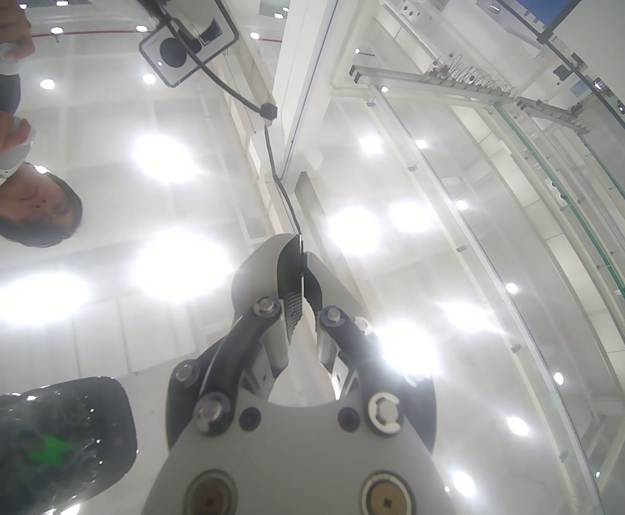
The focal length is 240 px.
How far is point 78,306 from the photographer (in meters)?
3.594

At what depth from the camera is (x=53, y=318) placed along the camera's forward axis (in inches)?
132.97

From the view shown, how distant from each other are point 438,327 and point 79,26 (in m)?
11.385

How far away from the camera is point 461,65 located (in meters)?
4.249

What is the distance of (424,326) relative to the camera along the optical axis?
3.984 metres

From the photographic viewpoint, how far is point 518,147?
180.76 inches

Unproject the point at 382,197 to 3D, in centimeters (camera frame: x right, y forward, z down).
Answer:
(150.5, 447.8, -115.2)

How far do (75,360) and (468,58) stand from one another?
28.316 feet

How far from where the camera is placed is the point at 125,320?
148.36 inches

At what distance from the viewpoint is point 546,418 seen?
9.980 ft

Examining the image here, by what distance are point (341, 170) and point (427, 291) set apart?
9.662 feet

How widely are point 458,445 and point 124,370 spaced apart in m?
5.441

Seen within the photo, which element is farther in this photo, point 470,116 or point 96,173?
point 470,116

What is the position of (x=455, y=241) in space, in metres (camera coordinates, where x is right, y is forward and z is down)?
(2.516, 3.820, -0.265)

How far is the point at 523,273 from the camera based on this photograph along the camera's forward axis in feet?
12.529

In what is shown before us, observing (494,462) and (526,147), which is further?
(526,147)

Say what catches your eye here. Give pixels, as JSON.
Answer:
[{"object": "thin black strap", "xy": [271, 156]}]

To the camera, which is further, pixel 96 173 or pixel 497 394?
pixel 96 173
